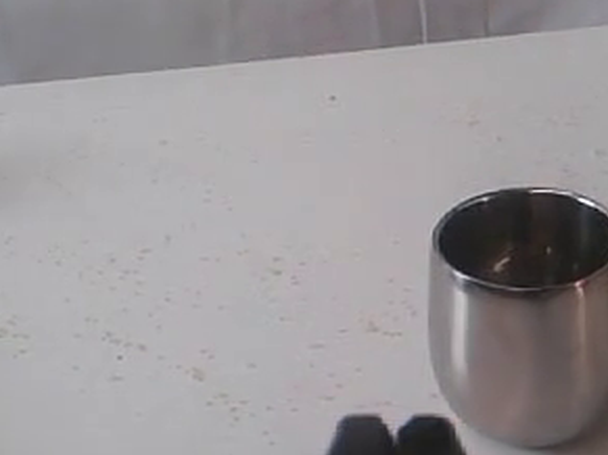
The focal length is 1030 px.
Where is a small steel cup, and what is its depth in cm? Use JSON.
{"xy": [529, 309], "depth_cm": 33.3}
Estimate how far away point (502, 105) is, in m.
0.628
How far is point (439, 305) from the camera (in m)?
0.355
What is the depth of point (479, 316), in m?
0.339
